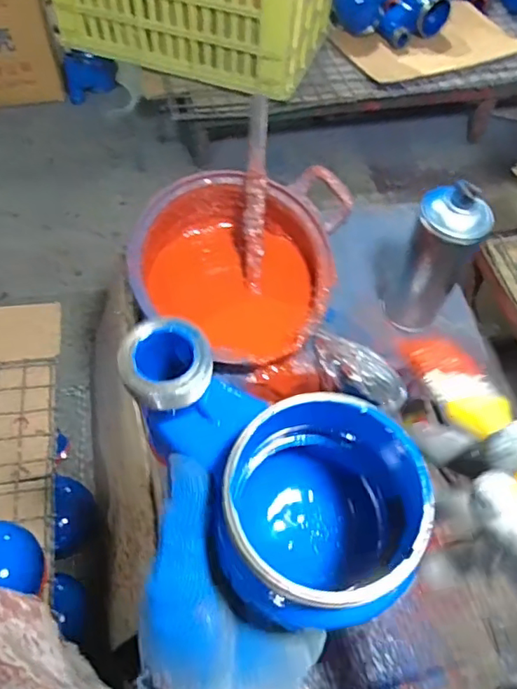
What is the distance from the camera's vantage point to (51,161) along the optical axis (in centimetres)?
117.5

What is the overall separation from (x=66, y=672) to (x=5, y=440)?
0.374m

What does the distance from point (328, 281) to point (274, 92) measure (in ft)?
2.155

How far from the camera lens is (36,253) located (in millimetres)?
1043

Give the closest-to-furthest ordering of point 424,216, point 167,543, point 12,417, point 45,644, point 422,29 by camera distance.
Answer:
point 167,543 → point 45,644 → point 424,216 → point 12,417 → point 422,29

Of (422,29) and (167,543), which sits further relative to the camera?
(422,29)

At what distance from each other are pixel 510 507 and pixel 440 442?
0.202 feet

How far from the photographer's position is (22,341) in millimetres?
790

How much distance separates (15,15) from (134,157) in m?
0.363

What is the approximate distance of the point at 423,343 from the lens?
629mm

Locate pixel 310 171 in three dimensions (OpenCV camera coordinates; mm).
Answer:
(56, -185, 582)

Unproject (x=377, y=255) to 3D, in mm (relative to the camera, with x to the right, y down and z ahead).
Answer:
(147, -111, 679)

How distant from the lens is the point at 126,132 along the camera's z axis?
4.059ft

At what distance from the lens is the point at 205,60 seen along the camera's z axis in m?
1.067

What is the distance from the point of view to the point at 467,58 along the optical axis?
1195 millimetres

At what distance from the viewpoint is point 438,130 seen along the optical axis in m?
1.289

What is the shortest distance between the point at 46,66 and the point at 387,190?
80.9cm

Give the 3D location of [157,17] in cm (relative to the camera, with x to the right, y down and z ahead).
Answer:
(-19.0, -61.7, 103.2)

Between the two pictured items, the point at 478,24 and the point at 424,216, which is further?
the point at 478,24

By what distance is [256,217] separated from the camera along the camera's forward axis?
1.876 feet

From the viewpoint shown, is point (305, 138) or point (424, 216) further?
point (305, 138)

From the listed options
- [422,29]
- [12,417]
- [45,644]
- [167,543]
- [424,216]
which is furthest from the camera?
[422,29]

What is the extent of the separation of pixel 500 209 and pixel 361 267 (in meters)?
0.575
